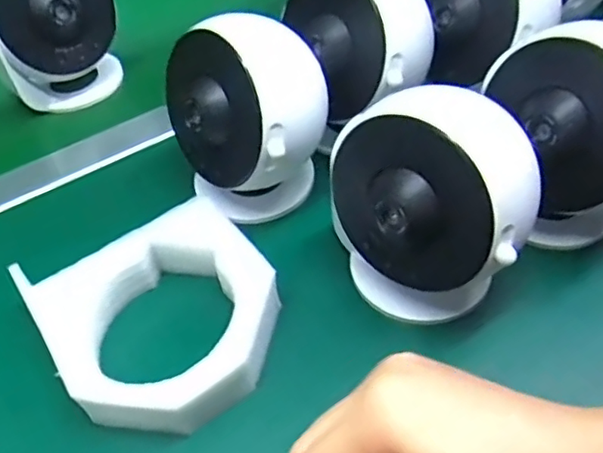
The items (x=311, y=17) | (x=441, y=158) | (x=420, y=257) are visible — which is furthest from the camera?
(x=311, y=17)

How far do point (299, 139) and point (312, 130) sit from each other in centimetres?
1.2

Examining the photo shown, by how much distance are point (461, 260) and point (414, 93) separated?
0.285 ft

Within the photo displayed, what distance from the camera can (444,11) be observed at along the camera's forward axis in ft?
1.36

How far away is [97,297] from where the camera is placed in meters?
0.35

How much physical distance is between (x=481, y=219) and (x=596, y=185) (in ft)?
0.33

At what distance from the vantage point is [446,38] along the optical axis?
41.2 centimetres

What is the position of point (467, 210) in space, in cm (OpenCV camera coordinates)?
(7.9, -0.8, 28.6)

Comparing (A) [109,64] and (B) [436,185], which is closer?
(B) [436,185]

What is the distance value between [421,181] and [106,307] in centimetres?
19.7

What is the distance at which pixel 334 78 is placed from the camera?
1.297 ft

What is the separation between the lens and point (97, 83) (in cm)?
54.2

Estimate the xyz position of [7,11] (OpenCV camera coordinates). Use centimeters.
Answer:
(-22.4, -16.4, 46.0)

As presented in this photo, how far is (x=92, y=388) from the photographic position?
0.994 ft

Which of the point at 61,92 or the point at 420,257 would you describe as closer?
the point at 420,257

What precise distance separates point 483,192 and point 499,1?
0.18m

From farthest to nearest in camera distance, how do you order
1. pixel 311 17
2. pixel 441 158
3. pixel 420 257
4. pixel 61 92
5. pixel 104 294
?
pixel 61 92 → pixel 311 17 → pixel 104 294 → pixel 420 257 → pixel 441 158

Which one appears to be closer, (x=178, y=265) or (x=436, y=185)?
(x=436, y=185)

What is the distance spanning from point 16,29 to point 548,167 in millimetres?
398

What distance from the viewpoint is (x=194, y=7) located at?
3.080 feet

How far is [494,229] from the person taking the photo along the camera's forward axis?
282mm

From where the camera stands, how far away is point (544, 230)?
1.247ft

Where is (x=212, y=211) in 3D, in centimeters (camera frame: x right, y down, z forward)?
(-5.4, -0.9, 37.0)
